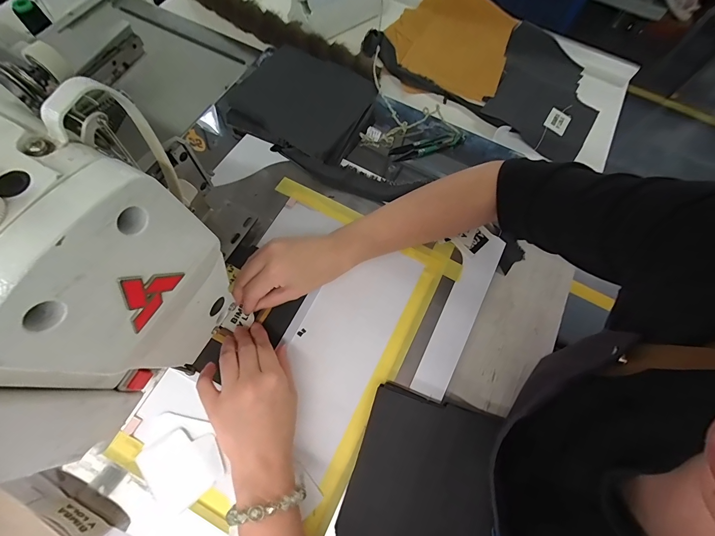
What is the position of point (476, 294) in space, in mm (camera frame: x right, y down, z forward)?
(149, 34, 405)

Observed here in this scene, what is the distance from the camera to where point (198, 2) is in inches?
22.55

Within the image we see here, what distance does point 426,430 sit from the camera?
1.153 ft

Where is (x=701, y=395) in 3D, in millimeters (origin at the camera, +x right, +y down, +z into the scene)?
(203, 76, 190)

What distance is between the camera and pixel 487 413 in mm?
369

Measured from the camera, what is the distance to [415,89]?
21.45 inches

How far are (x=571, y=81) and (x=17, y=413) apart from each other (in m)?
0.815

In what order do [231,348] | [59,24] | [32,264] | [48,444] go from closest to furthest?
[32,264]
[48,444]
[231,348]
[59,24]

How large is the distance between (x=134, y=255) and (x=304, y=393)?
248mm

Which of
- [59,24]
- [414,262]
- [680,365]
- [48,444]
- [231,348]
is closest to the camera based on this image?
[48,444]

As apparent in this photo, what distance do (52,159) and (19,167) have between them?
0.011 meters

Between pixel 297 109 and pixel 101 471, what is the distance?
47.1 cm

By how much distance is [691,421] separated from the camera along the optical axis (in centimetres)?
19.1

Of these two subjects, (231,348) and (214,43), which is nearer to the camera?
(231,348)

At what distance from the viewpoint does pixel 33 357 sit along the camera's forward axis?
0.431ft

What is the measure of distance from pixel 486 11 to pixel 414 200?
47.8 cm

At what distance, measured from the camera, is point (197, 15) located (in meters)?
0.587

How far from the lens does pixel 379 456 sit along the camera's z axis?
343 millimetres

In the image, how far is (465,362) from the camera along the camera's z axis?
1.266ft

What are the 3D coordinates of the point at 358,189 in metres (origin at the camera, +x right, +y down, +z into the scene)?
(0.002, -0.107, 0.443)

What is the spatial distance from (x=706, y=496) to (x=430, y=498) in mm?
222

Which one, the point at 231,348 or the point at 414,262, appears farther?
the point at 414,262

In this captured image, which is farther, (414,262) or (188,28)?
(188,28)
